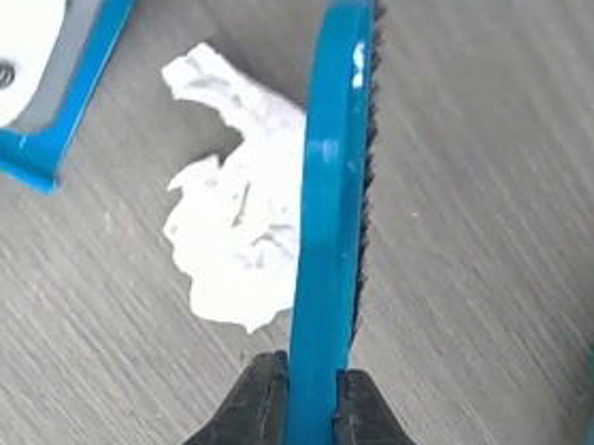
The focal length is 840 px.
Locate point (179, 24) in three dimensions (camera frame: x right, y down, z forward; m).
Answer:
(-0.041, -0.069, 0.302)

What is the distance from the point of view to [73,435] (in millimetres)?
322

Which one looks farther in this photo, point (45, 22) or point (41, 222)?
point (41, 222)

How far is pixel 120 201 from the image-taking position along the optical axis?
31.0cm

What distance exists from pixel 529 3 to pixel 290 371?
228 millimetres

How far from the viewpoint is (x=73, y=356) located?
317mm

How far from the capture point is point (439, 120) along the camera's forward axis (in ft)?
1.029

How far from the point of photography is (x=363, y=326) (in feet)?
1.063

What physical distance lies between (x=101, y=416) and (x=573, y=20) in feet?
0.768

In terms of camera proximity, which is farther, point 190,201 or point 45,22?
point 190,201

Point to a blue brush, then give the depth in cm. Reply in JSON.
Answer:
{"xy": [335, 154], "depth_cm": 15.1}

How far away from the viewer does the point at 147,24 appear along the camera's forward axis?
0.301 meters

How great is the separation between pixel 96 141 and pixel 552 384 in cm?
20.3

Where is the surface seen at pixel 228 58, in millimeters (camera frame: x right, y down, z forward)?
(-24, -58, 305)

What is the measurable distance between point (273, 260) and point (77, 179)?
77 mm

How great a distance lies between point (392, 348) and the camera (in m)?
0.326

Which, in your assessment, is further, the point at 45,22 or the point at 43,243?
the point at 43,243

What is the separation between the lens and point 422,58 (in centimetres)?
31.0

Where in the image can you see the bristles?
(371, 128)
